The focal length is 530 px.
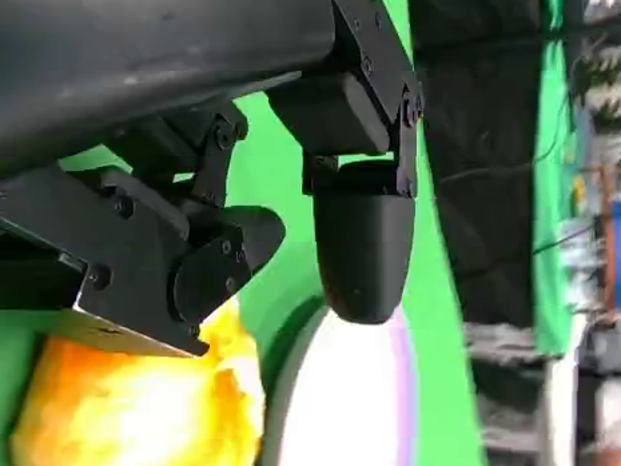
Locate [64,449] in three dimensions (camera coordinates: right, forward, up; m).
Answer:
(-0.067, 0.151, -0.059)

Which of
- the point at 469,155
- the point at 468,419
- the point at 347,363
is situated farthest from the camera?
the point at 469,155

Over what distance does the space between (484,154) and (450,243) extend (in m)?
0.214

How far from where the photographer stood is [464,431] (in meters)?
0.645

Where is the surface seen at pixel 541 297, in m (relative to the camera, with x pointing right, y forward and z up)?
(0.467, 1.044, -0.131)

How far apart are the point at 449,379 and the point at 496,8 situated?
0.604 m

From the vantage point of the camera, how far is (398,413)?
1.347 feet

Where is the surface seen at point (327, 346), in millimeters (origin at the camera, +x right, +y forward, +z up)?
(11, 338, -72)

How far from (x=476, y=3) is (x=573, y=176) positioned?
608 mm

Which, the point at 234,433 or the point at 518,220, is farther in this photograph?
the point at 518,220

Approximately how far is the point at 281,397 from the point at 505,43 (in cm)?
76.2

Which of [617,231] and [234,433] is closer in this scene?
[234,433]

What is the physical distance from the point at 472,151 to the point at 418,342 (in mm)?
566

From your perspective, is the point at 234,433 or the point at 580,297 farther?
the point at 580,297

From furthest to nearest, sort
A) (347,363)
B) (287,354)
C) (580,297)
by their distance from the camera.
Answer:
(580,297) > (347,363) > (287,354)

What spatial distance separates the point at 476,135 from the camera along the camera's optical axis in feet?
3.108

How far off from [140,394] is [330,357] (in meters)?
0.194

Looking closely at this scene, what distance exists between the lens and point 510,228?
1.008m

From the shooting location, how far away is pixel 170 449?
0.533 ft

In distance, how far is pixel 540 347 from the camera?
1102 millimetres

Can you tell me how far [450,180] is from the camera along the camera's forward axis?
101.5cm

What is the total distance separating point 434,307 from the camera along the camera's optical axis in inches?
22.03

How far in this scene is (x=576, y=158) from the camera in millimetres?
1291
